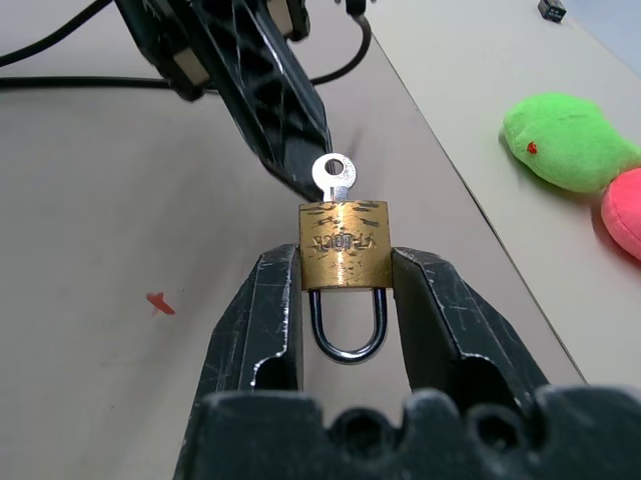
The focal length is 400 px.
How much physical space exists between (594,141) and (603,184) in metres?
0.03

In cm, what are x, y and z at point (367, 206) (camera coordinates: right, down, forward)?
(1.4, -0.9, 10.6)

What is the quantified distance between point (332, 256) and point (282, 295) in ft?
0.10

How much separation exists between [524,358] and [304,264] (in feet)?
0.19

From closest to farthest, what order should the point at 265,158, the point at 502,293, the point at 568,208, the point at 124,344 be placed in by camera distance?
1. the point at 265,158
2. the point at 124,344
3. the point at 502,293
4. the point at 568,208

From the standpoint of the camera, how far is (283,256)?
91 millimetres

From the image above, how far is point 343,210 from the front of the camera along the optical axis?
0.10 meters

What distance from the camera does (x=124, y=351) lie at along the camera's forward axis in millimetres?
172

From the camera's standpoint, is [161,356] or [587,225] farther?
[587,225]

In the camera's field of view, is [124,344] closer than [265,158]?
No

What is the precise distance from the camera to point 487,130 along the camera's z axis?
0.32 meters

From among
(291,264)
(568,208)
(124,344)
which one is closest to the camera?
(291,264)

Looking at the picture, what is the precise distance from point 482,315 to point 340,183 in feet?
0.20

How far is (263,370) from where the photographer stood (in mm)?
60

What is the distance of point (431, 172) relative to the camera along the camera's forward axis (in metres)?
0.28

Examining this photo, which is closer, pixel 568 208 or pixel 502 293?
pixel 502 293

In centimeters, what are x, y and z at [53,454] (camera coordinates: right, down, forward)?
(-9.6, 7.9, 14.4)

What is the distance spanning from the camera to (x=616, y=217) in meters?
0.26

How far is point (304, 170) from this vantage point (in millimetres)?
122

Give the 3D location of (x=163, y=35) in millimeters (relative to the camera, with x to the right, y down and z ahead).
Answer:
(-51, -69, 133)

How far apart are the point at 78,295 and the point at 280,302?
0.15 metres

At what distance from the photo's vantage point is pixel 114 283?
189mm

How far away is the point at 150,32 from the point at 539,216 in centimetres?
26.2
